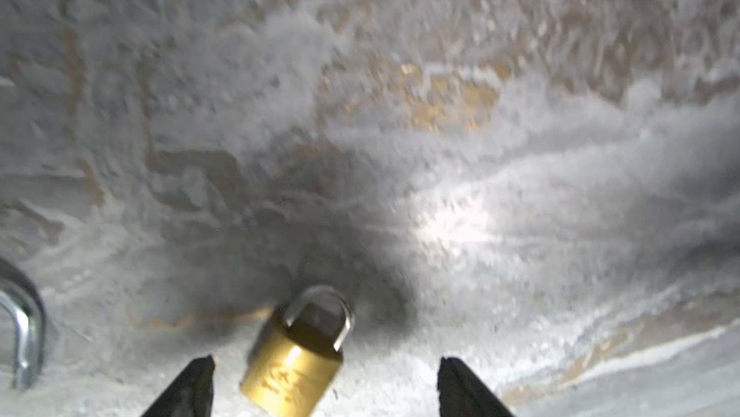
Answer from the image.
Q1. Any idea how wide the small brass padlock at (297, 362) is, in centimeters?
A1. About 2.4 cm, judging by the image.

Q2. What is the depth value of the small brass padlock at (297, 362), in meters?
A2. That's 0.101 m.

